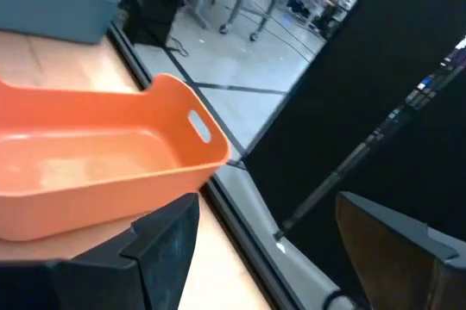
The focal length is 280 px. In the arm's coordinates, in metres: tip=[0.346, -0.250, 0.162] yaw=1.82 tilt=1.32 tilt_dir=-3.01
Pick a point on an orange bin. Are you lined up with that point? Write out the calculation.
Orange bin: at (82, 158)
Where the gripper would land if lowered vertically: below the image
Error right in the image: about -0.119 m
Error up in the image: about 0.147 m
Image right, in the arm's axes = (cos(yaw), sin(yaw)) = (cos(1.82), sin(1.82)) = (-0.247, 0.969)
Image up, in the arm's axes = (-sin(yaw), cos(yaw)) = (-0.969, -0.247)
Move = error right * image right + error up * image up = -0.119 * (-0.247, 0.969) + 0.147 * (-0.969, -0.247) = (-0.113, -0.152) m
Goal = tip + move = (0.346, -0.250) + (-0.113, -0.152) = (0.233, -0.402) m
Distance to move = sqrt((-0.113)^2 + (-0.152)^2) = 0.189 m
Lined up (within 0.02 m)? 0.189 >= 0.02, so no
